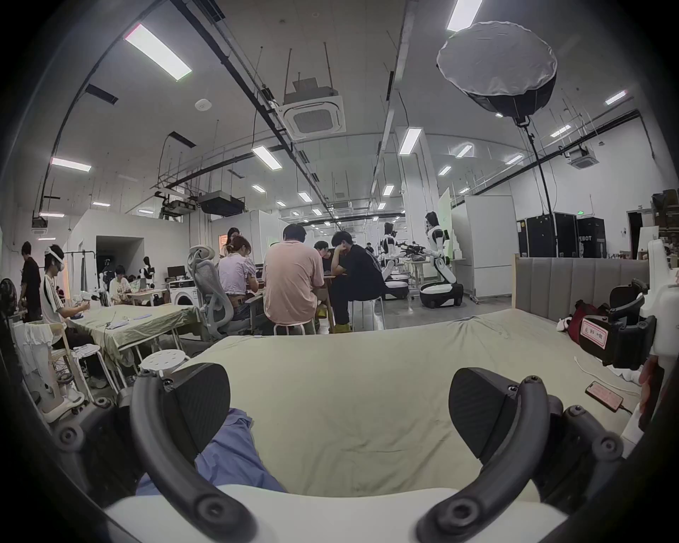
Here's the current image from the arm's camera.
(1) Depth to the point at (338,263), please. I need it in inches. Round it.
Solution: 83 in.
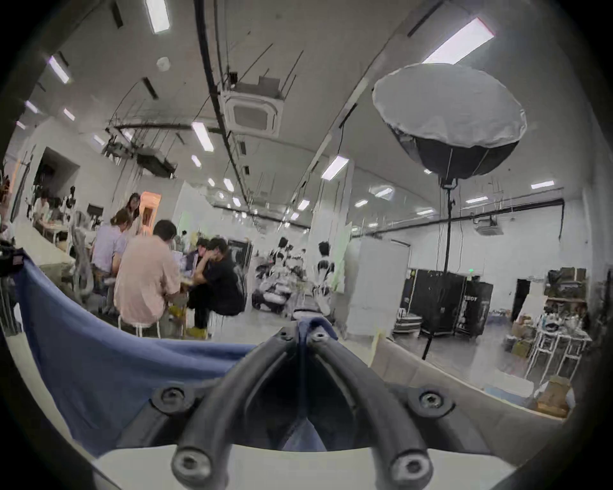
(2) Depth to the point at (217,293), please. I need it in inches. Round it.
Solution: 65 in.
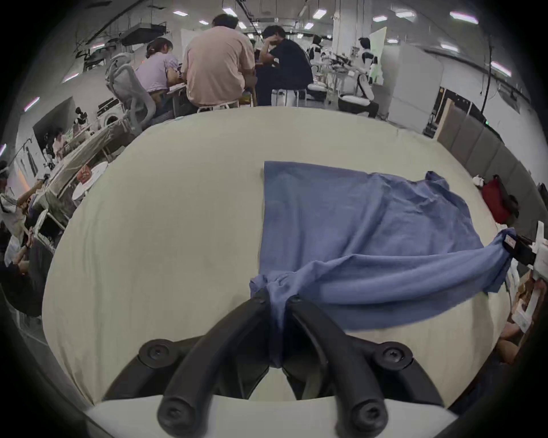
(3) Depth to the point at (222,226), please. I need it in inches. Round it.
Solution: 10 in.
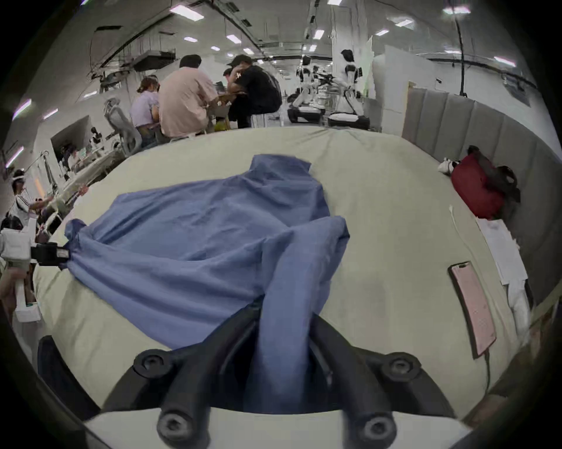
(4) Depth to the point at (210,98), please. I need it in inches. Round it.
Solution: 41 in.
